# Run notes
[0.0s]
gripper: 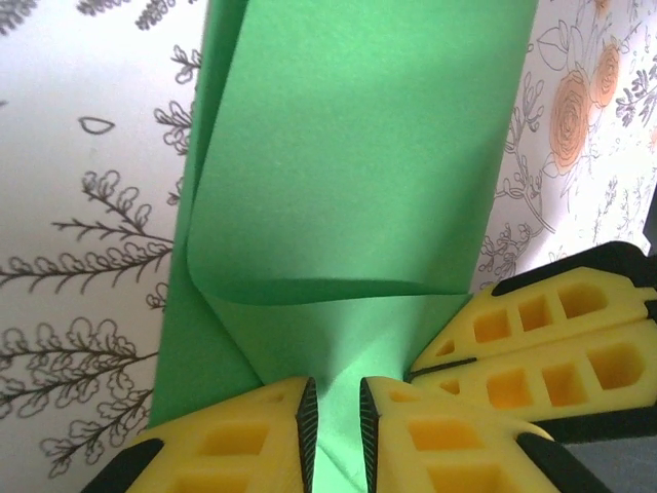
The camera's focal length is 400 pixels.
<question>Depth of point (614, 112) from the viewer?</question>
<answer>The camera is 19.6 centimetres from point (614, 112).</answer>
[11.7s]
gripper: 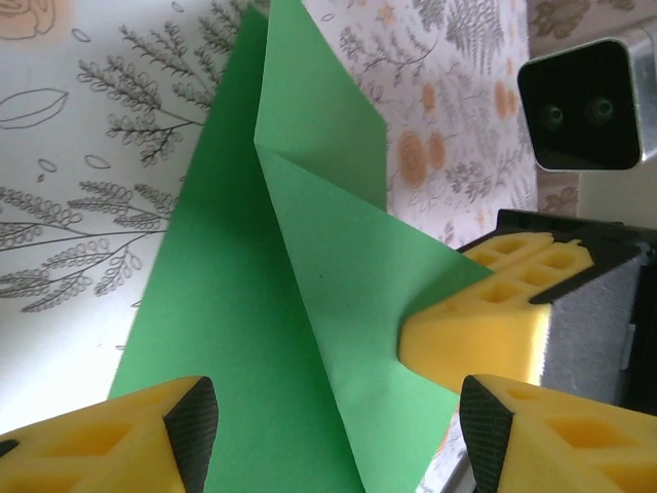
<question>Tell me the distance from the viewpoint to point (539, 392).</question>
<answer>That's 7.7 centimetres.</answer>
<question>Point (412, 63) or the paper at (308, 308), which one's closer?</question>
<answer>Looks like the paper at (308, 308).</answer>
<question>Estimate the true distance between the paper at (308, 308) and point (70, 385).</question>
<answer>It comes to 7.4 centimetres.</answer>
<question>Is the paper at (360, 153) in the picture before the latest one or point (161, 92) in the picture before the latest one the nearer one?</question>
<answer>It looks like point (161, 92) in the picture before the latest one is nearer.</answer>
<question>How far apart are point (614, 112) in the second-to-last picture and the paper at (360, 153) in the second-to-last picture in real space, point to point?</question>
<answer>Around 17.7 centimetres.</answer>
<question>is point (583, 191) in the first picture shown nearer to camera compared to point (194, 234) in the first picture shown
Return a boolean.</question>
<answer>False</answer>
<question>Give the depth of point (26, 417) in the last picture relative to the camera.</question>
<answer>Maybe 10.7 centimetres.</answer>
